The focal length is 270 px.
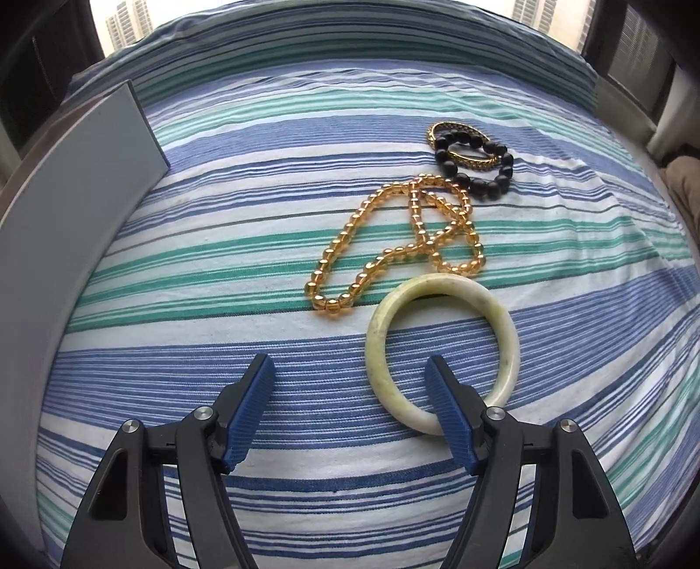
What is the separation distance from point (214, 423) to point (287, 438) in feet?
0.151

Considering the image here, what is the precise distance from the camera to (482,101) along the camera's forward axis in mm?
244

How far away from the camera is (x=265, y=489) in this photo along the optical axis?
9.4cm

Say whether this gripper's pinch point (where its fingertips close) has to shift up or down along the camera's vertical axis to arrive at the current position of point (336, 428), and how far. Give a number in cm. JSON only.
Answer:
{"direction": "down", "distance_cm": 2.7}

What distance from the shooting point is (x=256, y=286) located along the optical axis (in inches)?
5.46

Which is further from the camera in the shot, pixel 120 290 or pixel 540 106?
pixel 540 106

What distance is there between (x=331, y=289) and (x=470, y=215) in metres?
0.104

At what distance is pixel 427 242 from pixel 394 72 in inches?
11.59

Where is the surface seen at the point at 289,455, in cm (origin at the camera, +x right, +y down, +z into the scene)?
(-2.6, 7.5, 10.3)

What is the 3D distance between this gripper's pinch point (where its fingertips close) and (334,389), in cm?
1.8

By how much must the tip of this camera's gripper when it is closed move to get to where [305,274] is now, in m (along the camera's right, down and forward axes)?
(-0.022, -0.042, 0.011)

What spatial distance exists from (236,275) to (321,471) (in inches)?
4.34

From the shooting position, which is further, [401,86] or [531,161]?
[401,86]

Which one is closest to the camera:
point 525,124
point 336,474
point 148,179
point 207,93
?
point 336,474

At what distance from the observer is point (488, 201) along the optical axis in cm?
16.7

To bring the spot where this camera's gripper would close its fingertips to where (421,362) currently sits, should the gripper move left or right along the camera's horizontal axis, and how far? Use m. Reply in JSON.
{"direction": "right", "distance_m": 0.035}

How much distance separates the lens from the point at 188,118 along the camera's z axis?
23.4 centimetres

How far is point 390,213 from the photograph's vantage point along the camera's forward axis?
0.522ft

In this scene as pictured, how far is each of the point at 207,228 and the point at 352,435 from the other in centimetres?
14.9

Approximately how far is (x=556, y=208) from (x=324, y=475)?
24.6cm

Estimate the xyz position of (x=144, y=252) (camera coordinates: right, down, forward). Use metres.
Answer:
(-0.143, -0.026, 0.150)

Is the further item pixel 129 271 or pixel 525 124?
pixel 525 124

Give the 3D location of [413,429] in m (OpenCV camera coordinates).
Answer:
(0.029, 0.060, 0.103)

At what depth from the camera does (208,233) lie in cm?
15.5

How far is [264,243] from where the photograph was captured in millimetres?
150

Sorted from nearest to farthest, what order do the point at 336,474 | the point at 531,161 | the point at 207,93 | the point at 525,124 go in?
1. the point at 336,474
2. the point at 531,161
3. the point at 525,124
4. the point at 207,93

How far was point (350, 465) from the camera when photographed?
3.97 inches
